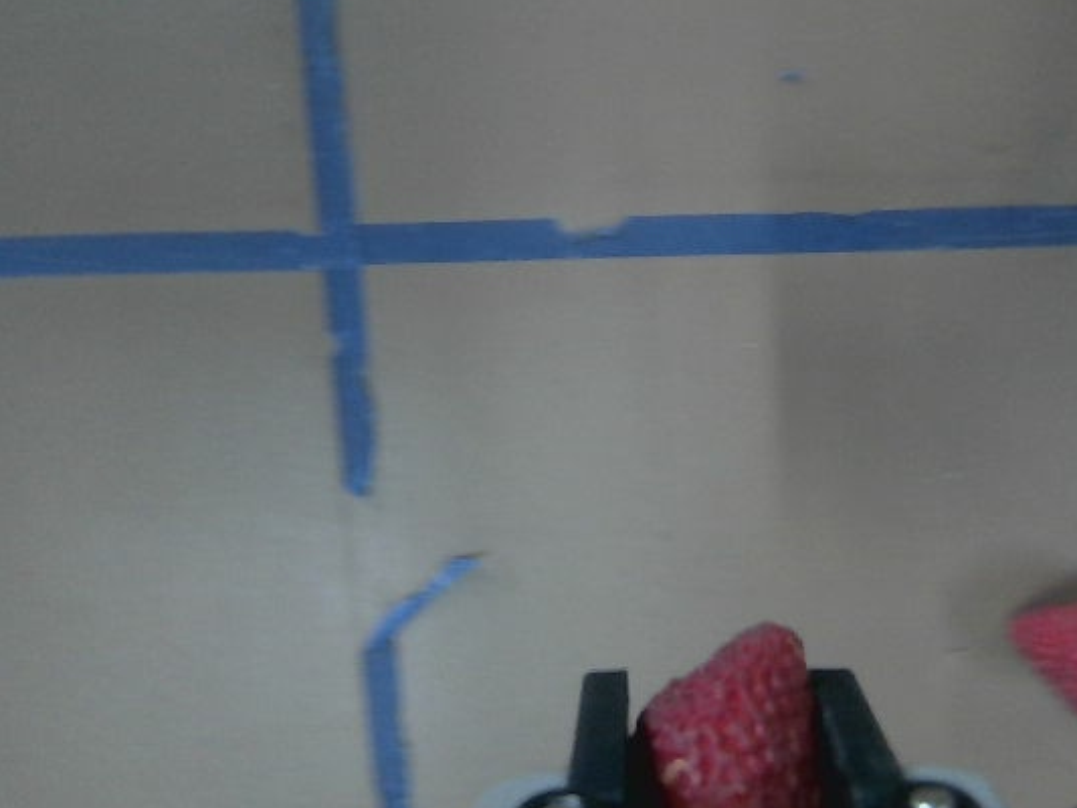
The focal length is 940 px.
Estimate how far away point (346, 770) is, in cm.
25.2
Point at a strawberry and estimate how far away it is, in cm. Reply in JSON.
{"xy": [728, 732], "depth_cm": 13.2}
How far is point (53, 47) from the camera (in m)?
0.22
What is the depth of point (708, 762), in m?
0.13
